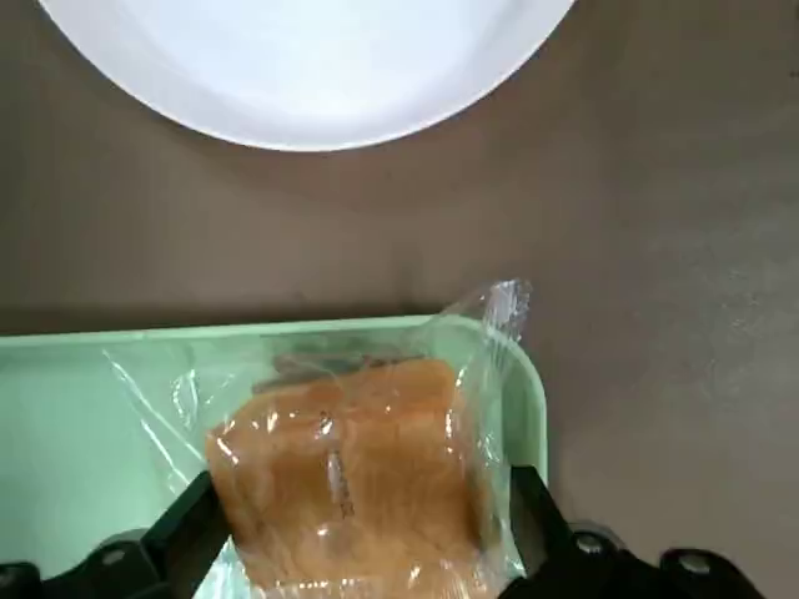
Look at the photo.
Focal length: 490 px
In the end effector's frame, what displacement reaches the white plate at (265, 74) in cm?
left 3.7 cm, up 12.9 cm and forward 1.9 cm

